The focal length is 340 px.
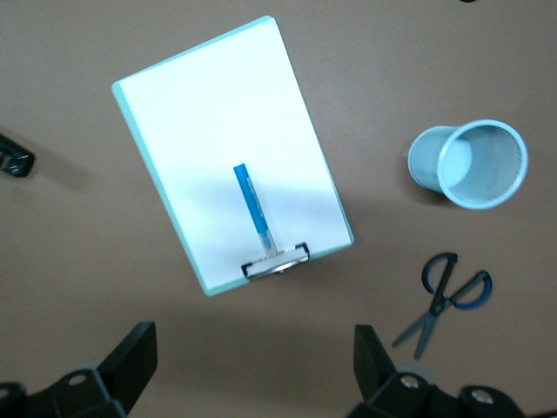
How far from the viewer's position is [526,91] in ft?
1.36

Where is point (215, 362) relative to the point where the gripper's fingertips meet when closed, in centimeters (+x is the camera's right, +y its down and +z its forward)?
(-8.6, 16.6, 33.4)

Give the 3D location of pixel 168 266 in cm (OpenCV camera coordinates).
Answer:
(-15.7, 7.8, 47.1)

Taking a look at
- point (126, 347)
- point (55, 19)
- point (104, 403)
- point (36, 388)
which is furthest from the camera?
point (36, 388)

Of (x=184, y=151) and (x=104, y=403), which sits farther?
(x=184, y=151)

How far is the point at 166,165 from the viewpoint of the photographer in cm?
44.3

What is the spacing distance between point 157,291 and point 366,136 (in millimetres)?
357

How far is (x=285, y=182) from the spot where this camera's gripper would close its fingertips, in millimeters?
295

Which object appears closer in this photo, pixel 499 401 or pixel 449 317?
pixel 499 401

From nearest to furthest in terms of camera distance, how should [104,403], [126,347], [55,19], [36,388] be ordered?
[104,403], [126,347], [55,19], [36,388]

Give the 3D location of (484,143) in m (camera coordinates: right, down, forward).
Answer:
(0.234, -0.077, 0.384)

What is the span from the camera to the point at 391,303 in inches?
18.55

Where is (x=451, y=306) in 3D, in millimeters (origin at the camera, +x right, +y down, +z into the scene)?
(239, 135, 468)

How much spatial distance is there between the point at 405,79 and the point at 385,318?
0.32 metres

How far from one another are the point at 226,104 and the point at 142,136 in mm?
119

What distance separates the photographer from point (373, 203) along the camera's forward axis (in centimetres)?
44.6

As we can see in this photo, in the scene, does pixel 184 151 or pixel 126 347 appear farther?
pixel 184 151

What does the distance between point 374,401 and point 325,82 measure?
15.34 inches

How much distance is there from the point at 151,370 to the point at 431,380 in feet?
1.57

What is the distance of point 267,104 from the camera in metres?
0.42

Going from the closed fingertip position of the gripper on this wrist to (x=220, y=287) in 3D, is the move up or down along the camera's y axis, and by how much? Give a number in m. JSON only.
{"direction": "down", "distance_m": 0.049}

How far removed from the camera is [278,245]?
0.46 metres

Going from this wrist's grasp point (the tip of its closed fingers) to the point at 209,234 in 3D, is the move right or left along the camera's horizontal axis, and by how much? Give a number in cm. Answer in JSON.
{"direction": "left", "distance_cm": 8.6}

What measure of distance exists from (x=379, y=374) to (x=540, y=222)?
0.46 metres

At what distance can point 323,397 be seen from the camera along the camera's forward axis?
50.2 centimetres

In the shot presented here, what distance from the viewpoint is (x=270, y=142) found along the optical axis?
433mm

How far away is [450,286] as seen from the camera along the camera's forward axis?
0.46m
